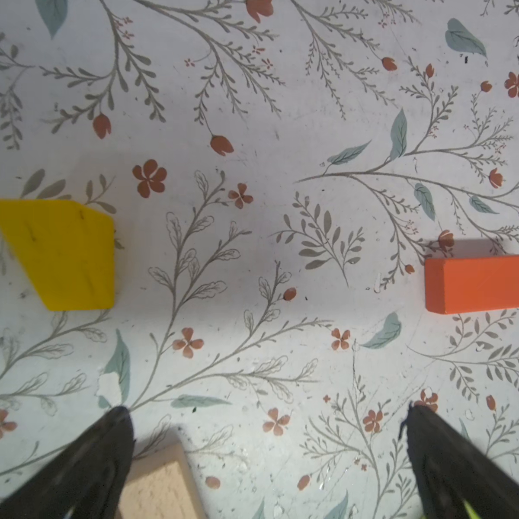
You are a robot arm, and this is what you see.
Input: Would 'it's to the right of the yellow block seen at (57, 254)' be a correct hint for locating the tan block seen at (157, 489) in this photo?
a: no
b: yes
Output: b
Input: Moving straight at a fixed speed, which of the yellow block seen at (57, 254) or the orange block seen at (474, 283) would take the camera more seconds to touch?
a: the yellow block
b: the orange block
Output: b
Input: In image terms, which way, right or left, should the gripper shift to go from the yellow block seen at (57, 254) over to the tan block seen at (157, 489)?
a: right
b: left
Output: a
